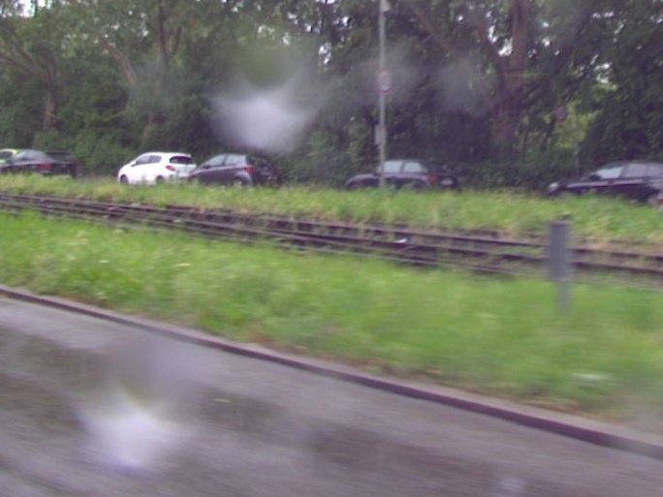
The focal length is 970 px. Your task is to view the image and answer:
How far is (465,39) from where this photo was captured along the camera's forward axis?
110ft

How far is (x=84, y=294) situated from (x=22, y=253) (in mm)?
3035

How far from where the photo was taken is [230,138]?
42.7 metres

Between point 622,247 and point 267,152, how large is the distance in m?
29.8

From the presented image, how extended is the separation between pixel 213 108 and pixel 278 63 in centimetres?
467

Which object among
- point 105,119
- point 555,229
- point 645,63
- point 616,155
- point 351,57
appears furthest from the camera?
point 105,119

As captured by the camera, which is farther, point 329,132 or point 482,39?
point 329,132

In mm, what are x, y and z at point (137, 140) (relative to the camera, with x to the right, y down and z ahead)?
(-10685, -5863, 54763)

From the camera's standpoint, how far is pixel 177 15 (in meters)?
46.3

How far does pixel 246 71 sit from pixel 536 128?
735 inches

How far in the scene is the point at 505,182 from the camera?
3322 cm

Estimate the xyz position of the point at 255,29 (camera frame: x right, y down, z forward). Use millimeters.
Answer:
(-3463, -9780, 44219)

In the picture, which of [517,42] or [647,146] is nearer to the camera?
[647,146]

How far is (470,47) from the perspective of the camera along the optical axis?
3339 cm

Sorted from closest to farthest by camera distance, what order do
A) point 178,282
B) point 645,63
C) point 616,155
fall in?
point 178,282 → point 645,63 → point 616,155

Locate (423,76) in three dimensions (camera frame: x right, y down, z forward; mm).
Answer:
(3732, -6787, 38571)

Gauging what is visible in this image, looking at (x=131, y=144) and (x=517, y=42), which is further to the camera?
(x=131, y=144)

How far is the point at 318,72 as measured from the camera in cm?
3907

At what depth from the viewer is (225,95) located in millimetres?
43487

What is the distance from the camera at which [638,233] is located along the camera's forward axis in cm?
1611

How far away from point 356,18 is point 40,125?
2863cm

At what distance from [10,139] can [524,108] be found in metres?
31.5

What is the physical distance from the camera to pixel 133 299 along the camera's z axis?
9.60 m
